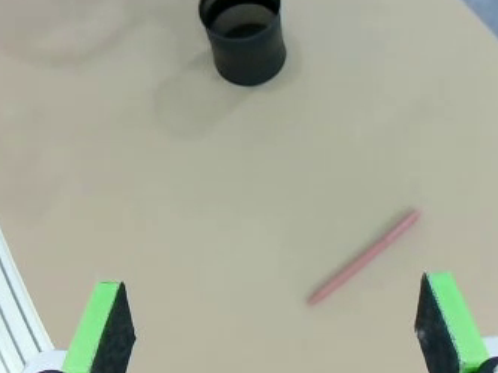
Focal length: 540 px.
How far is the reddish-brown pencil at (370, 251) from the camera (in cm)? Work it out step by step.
Physical size ≈ 14.3 cm
Edges: (308, 304), (419, 211)
Size in the image = √((419 - 308)² + (304 - 211)²) = 145 px
Depth = focal length · physical size / size in the image = 540 · 14.3 / 145 = 53.3 cm
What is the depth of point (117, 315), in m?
0.132
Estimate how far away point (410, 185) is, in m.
0.539
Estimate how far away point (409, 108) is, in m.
0.570
